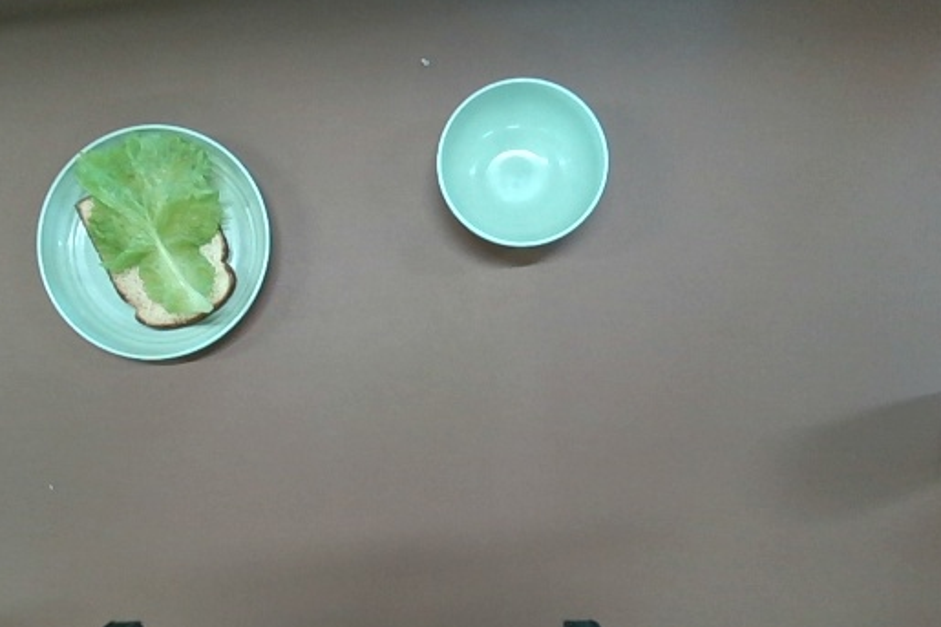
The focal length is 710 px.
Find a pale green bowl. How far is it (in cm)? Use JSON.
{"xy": [523, 159], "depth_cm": 59.8}
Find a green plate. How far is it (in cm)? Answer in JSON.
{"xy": [79, 289], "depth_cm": 60.7}
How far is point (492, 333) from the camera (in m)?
0.610
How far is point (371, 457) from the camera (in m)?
0.612
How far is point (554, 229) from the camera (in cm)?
58.0
